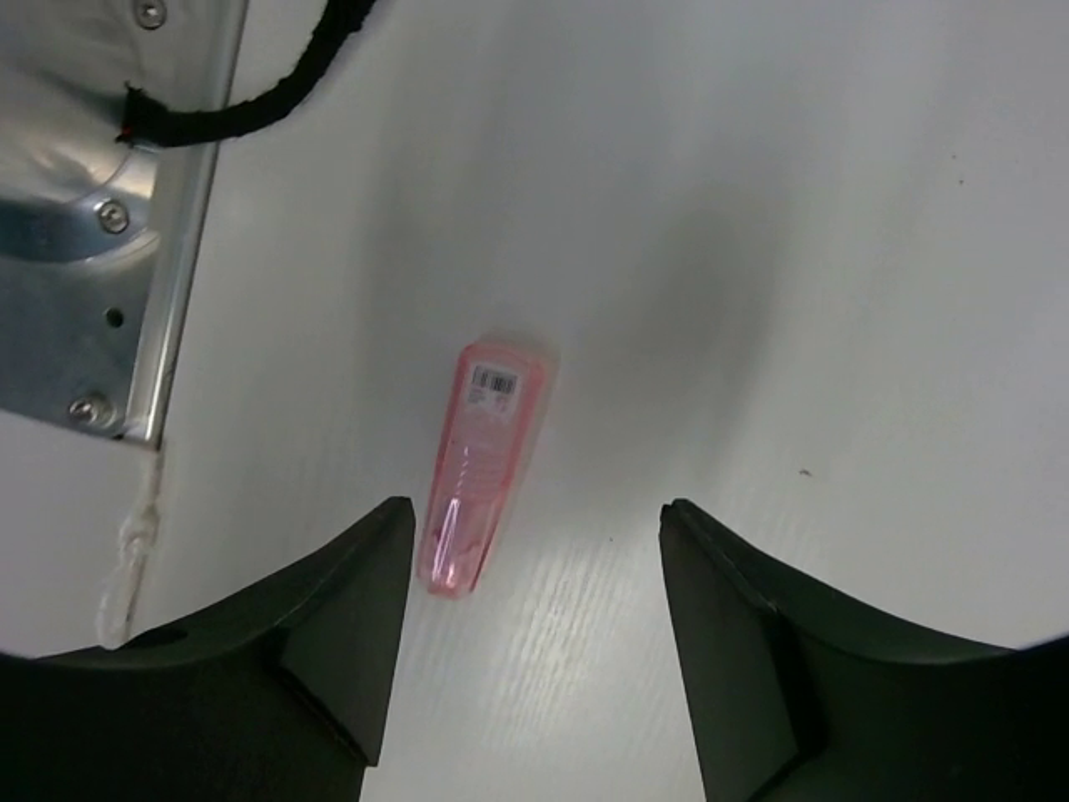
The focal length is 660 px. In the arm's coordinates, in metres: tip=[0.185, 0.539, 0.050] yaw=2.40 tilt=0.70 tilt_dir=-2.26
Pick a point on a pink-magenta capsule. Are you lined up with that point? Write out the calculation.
Pink-magenta capsule: pixel (503, 380)
Going straight down, the gripper lands at: (544, 443)
Error right in the picture ≈ -0.012 m
Error up in the picture ≈ 0.022 m
Picture right, in the arm's axes = (cos(yaw), sin(yaw)) = (cos(2.40), sin(2.40)) = (-0.737, 0.675)
Picture up, in the arm's axes = (-sin(yaw), cos(yaw)) = (-0.675, -0.737)
Move = error right × picture right + error up × picture up = -0.012 × (-0.737, 0.675) + 0.022 × (-0.675, -0.737) = (-0.006, -0.024) m
Target = tip + move = (0.185, 0.539) + (-0.006, -0.024) = (0.179, 0.515) m
Distance to move = √((-0.006)² + (-0.024)²) = 0.025 m
Lined up (within 0.02 m)? 0.025 ≥ 0.02, so no
